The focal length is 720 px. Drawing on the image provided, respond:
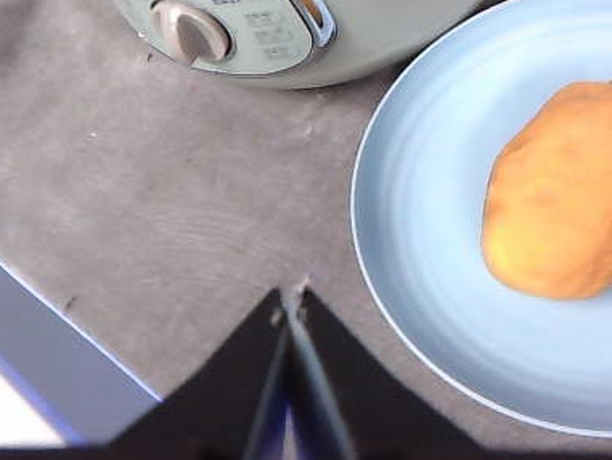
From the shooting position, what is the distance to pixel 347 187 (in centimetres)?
36.5

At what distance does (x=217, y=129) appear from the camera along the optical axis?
40.7 centimetres

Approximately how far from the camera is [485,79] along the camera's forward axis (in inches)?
13.78

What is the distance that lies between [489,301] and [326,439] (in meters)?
0.235

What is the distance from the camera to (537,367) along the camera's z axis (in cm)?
29.9

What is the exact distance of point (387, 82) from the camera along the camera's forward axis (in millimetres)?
379

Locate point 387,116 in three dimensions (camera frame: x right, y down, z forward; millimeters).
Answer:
(40, -55, 347)

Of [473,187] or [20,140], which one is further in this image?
[20,140]

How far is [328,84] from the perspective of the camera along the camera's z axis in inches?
15.40

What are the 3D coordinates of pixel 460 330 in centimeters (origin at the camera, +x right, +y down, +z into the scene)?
(6.5, 4.2, 31.4)

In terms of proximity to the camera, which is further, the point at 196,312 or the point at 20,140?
the point at 20,140

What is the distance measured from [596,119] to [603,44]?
84 millimetres

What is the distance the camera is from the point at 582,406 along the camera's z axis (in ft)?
0.931

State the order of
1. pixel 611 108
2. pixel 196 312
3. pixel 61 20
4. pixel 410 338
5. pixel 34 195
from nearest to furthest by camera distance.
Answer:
1. pixel 611 108
2. pixel 410 338
3. pixel 196 312
4. pixel 34 195
5. pixel 61 20

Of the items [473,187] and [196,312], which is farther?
[196,312]

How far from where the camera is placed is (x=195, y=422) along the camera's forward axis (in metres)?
0.086

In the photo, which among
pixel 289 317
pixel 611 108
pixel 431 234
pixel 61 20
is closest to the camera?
pixel 289 317

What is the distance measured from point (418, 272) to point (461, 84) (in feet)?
0.316

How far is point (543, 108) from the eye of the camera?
29.0 centimetres

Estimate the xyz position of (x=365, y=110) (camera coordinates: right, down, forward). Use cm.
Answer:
(3.1, -6.3, 37.8)

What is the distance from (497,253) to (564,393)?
0.202ft

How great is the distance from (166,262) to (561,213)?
0.207m
